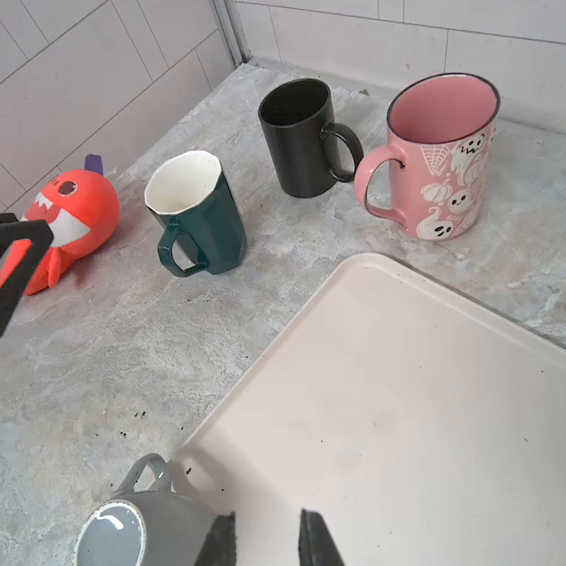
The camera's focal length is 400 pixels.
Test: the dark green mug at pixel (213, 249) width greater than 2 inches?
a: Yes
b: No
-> a
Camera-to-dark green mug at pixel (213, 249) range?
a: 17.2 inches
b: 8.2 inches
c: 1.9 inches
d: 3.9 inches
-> a
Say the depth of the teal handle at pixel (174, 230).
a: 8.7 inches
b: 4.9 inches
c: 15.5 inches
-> c
